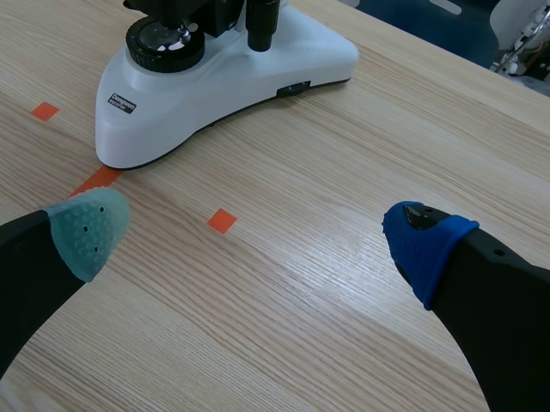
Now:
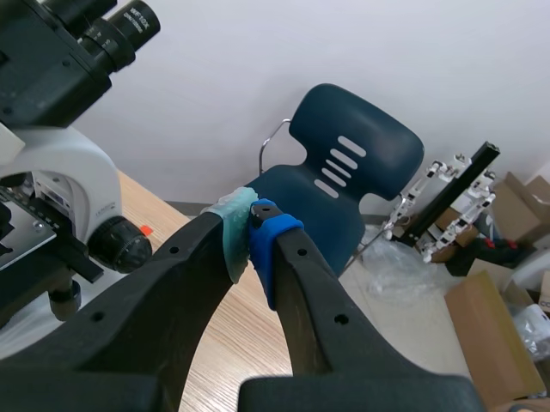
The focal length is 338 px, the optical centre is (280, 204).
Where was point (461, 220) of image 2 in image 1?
out of view
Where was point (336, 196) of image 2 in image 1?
[458, 11]
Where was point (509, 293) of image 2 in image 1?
out of view
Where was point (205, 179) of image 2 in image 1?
hidden
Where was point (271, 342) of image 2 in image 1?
[461, 108]
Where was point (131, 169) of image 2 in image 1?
hidden
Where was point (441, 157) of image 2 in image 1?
out of view
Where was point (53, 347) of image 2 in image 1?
on the gripper
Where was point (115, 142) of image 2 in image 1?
out of view
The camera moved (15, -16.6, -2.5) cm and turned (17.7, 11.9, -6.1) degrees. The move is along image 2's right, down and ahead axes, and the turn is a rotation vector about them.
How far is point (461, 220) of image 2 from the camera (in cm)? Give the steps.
In image 1: out of view, so can't triangulate
Depth ~ 167.1 cm
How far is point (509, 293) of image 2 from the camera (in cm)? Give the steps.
In image 1: out of view, so can't triangulate
Depth ~ 166.5 cm
